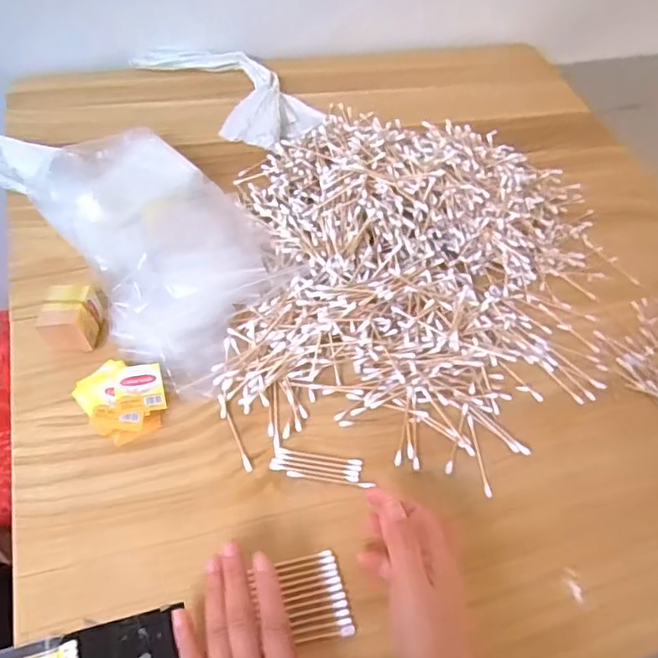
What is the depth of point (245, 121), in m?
0.72
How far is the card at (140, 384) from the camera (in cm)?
46.3
